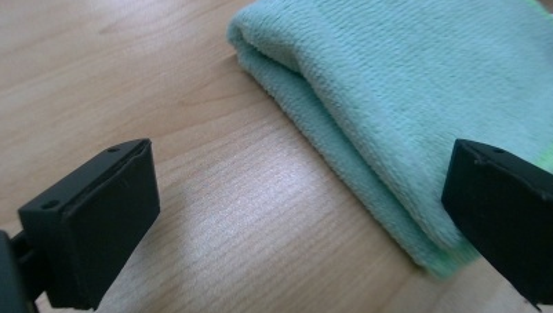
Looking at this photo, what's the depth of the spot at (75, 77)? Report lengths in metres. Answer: 0.125
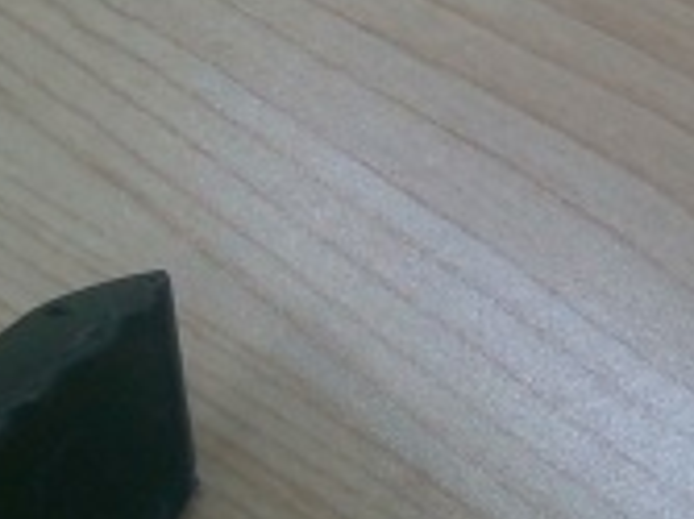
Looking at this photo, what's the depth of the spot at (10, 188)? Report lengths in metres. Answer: 0.125
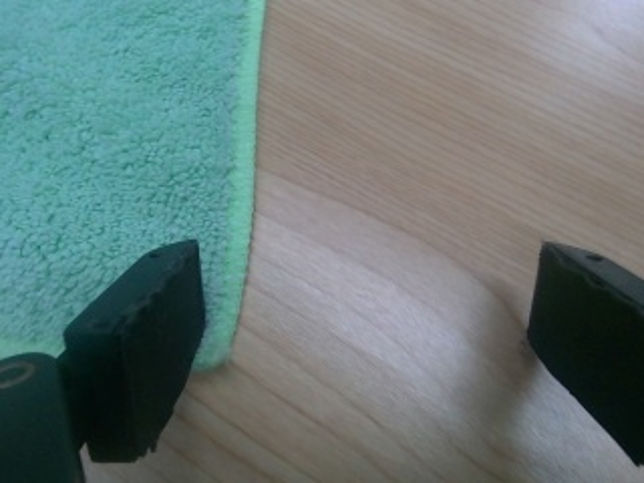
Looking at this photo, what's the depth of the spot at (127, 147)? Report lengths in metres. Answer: 0.122
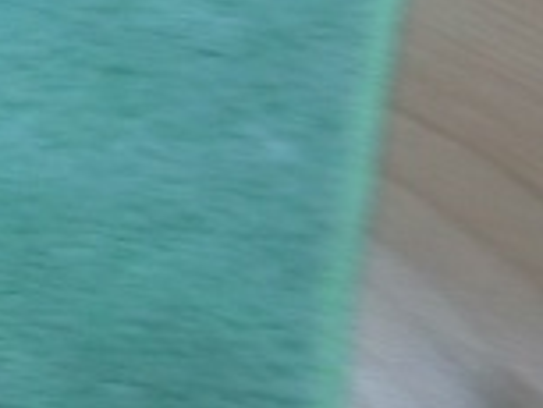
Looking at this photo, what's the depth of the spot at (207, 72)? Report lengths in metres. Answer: 0.153
